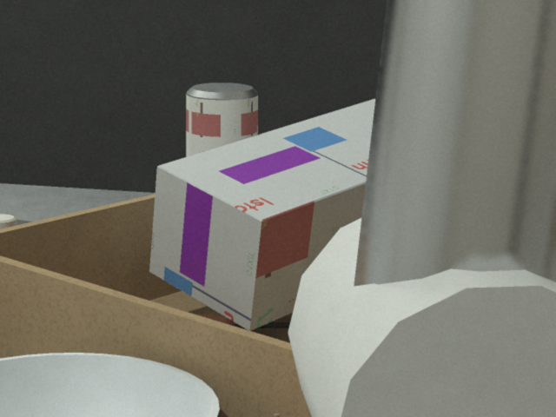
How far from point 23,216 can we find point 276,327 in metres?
0.366

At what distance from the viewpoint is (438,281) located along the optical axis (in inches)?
18.60

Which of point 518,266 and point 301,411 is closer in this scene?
point 518,266

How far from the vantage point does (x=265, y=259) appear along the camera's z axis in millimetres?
884

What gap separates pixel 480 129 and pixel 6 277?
17.27 inches

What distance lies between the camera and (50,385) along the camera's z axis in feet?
2.498

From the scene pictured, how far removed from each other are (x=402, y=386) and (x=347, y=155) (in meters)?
0.513

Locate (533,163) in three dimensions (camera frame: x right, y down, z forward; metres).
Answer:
(0.082, -0.014, 0.468)

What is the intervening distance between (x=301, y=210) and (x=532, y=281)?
17.06 inches

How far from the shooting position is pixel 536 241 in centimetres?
47.5

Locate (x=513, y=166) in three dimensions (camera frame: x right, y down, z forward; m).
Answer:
(0.075, -0.013, 0.467)

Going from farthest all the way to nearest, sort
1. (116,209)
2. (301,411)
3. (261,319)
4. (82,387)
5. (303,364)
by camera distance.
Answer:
(116,209) → (261,319) → (82,387) → (301,411) → (303,364)

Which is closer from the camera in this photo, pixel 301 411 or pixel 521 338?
pixel 521 338

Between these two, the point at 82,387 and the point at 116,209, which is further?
the point at 116,209

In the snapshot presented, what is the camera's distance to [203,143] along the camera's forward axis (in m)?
1.071

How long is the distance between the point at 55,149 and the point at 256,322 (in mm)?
653

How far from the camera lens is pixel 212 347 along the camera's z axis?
2.413 feet

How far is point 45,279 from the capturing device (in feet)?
2.677

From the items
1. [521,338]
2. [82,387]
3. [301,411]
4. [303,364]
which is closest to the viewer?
[521,338]

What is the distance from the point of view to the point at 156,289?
1.014 metres

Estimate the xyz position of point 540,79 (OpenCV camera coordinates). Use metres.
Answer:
(0.083, -0.041, 0.461)

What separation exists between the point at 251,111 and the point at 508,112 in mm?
620

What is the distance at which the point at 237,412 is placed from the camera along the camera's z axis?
731mm
